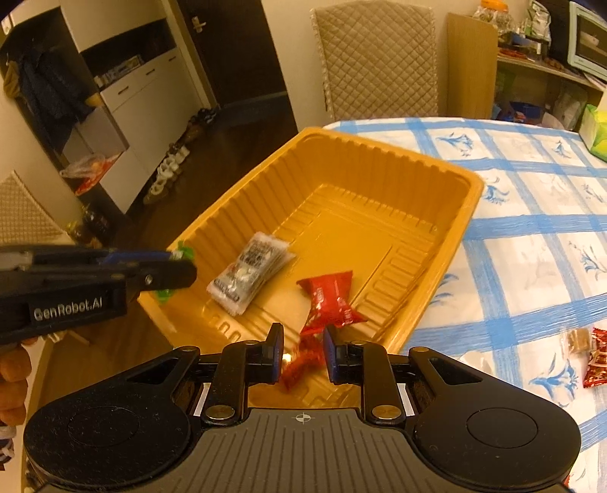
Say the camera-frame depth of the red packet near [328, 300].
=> 21.7 cm.
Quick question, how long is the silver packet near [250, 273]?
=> 8.7 cm.
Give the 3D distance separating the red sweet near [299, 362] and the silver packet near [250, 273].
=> 9.7 cm.
